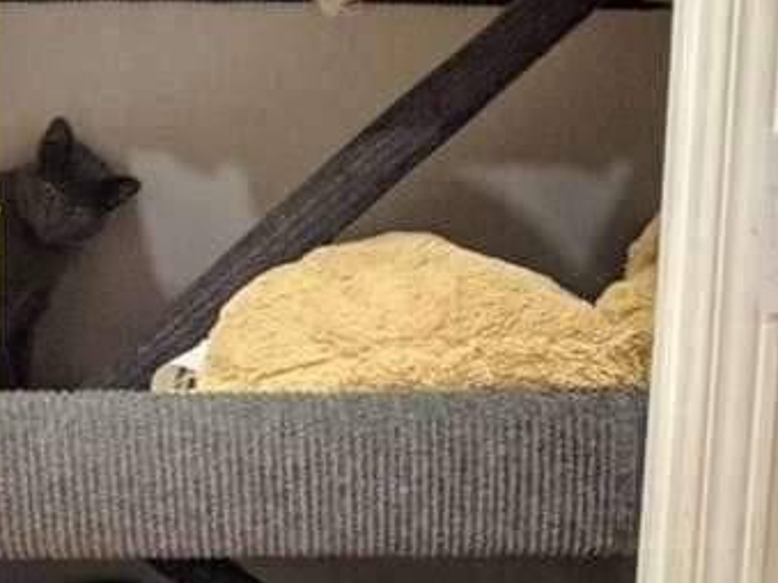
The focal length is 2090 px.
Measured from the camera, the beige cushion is 4.6 ft away.
